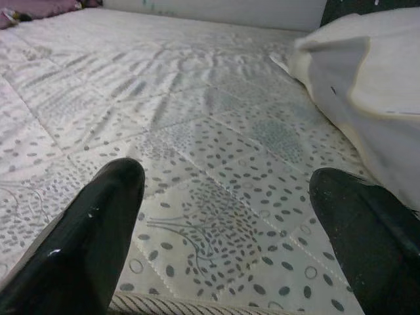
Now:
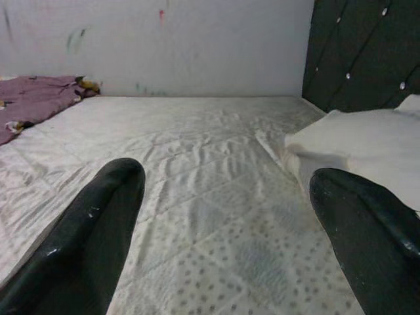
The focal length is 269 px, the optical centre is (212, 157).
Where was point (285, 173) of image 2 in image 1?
[298, 83]
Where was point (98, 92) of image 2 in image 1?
[101, 4]
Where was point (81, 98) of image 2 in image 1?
[82, 6]
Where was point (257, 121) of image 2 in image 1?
[271, 46]
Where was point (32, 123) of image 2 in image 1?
[30, 17]
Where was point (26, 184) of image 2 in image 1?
[29, 60]
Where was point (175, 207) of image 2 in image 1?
[189, 90]
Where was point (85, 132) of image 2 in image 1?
[90, 32]
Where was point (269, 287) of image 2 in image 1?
[286, 151]
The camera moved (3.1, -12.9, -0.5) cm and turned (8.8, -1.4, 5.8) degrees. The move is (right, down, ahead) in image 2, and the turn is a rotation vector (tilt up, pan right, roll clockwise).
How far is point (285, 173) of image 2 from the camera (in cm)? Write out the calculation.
Same point in image 1: (298, 83)
Lens distortion: small
Corrected for the turn = (298, 83) rotated by (-8.8, 1.4, -5.8) degrees = (297, 117)
Shift in y = 117 − 173 = -56 px
Pixels from centre = 117 − 157 = -40 px
Depth = (focal length × move down − pixels from centre × move ahead) ÷ shift = (269 × (-12.9) − (-40) × (-0.5)) ÷ (-56) = (-3470.1 − 20) ÷ (-56) = -3490.1 ÷ (-56) = 62.3 cm
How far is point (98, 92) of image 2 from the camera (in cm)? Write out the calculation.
Same point in image 1: (101, 4)
Lens distortion: small
Corrected for the turn = (101, 4) rotated by (-8.8, 1.4, -5.8) degrees = (104, 66)
Shift in y = 66 − 92 = -26 px
Pixels from centre = 66 − 157 = -91 px
Depth = (focal length × move down − pixels from centre × move ahead) ÷ shift = (269 × (-12.9) − (-91) × (-0.5)) ÷ (-26) = (-3470.1 − 45.5) ÷ (-26) = -3515.6 ÷ (-26) = 135.2 cm
